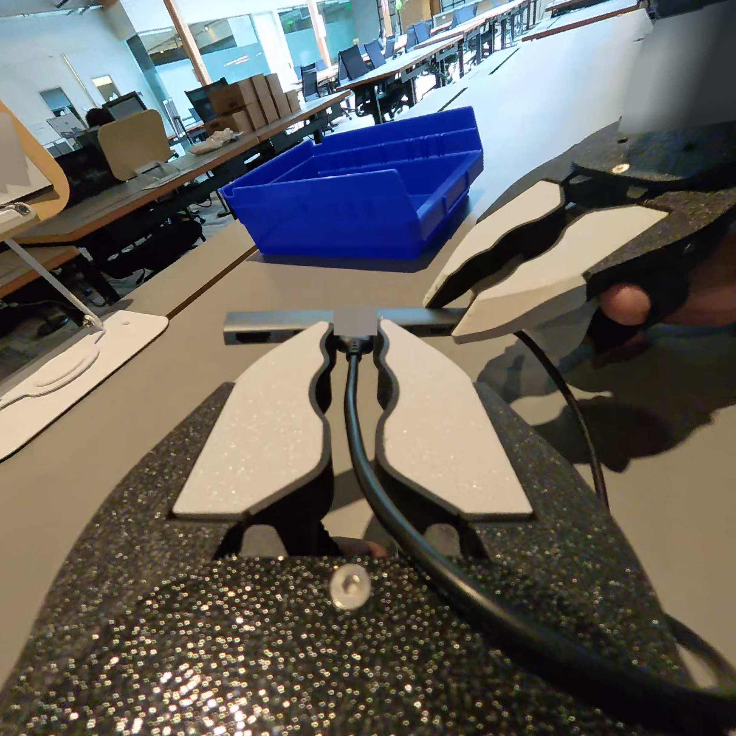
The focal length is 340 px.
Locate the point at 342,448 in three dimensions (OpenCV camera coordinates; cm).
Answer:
(-1.8, 5.3, 23.2)

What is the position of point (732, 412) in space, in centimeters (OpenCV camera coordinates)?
(19.2, 2.3, 19.1)

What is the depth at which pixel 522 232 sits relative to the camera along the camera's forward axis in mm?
172

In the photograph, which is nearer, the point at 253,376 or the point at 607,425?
the point at 253,376

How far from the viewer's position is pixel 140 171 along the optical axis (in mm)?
1610

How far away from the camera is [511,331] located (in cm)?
15.2

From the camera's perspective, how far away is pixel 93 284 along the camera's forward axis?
1.675 m

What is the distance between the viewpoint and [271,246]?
1.626ft

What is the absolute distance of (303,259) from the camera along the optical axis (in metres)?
0.468

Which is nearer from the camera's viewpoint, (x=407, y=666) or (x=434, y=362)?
(x=407, y=666)

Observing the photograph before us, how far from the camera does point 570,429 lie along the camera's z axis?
20.5 centimetres

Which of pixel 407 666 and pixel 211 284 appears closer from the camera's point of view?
pixel 407 666

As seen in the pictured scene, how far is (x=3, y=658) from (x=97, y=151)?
2.092 meters

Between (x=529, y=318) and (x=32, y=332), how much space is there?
3.832m

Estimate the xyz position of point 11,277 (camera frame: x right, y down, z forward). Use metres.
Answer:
(-1.314, -0.334, 1.187)

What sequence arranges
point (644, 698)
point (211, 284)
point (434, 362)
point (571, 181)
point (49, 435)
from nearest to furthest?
1. point (644, 698)
2. point (434, 362)
3. point (571, 181)
4. point (49, 435)
5. point (211, 284)

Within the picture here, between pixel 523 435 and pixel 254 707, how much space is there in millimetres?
69

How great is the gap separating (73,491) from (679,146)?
426mm

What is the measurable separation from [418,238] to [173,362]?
29.5 centimetres

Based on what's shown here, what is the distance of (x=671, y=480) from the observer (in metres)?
0.175

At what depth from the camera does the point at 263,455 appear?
7.5 centimetres

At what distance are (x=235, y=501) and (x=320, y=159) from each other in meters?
0.634

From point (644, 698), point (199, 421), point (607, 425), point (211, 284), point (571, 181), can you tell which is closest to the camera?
point (644, 698)
